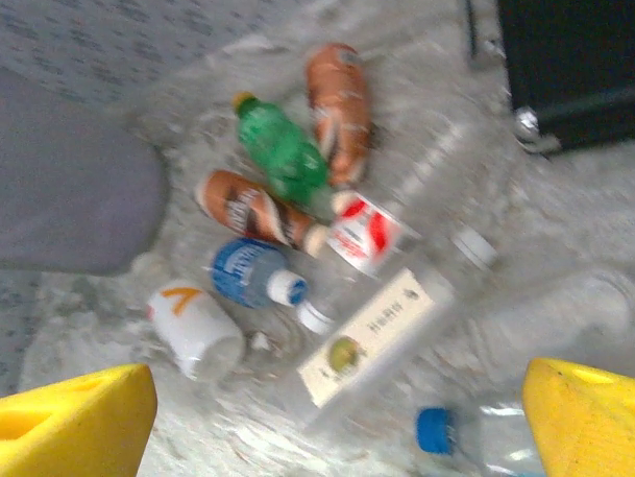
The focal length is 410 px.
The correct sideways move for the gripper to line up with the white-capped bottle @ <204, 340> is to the left.
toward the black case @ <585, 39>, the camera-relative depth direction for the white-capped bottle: closer
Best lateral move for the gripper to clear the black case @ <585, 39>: left.
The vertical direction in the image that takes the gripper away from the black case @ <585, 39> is down.
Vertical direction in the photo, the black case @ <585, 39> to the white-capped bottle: down.
